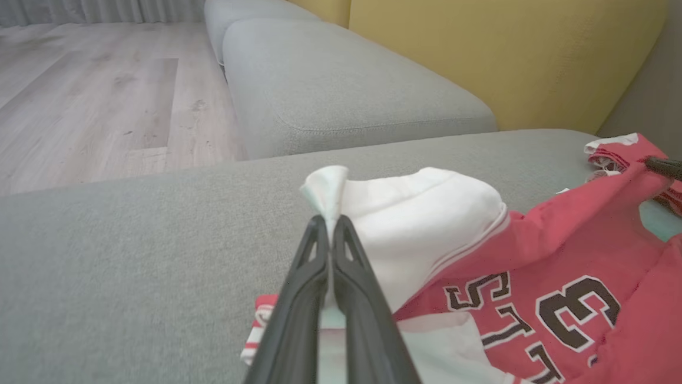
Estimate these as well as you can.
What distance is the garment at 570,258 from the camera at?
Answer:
9.8 in
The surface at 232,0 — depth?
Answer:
68.6 in
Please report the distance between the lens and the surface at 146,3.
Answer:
103.0 in
